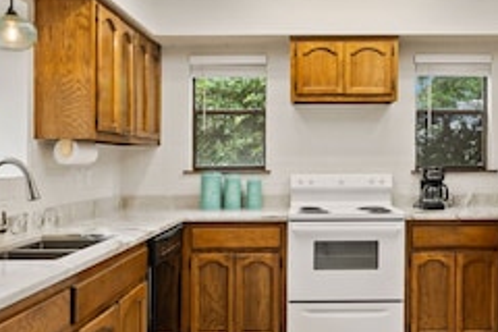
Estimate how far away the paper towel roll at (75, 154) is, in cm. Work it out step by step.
Edges: (52, 151), (98, 156)
Real size ≈ 26.9 cm
Size in the image = √((98 - 52)² + (156 - 151)²) = 46 px
Focal length ≈ 540 px
Depth = focal length × real size / size in the image = 540 × 26.9 / 46 = 315.8 cm
